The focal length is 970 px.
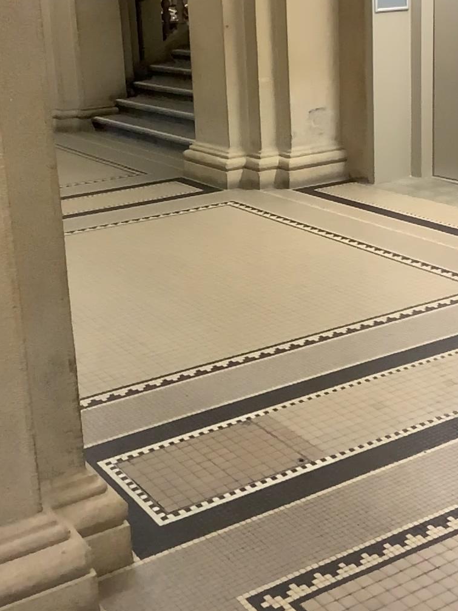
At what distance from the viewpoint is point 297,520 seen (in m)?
2.96

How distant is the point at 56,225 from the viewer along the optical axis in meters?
2.52

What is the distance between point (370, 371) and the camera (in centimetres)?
400

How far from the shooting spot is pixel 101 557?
268 centimetres

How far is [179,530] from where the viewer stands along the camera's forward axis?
9.61ft

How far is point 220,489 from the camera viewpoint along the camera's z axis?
3160mm

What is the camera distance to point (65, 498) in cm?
273

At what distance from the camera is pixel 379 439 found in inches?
135
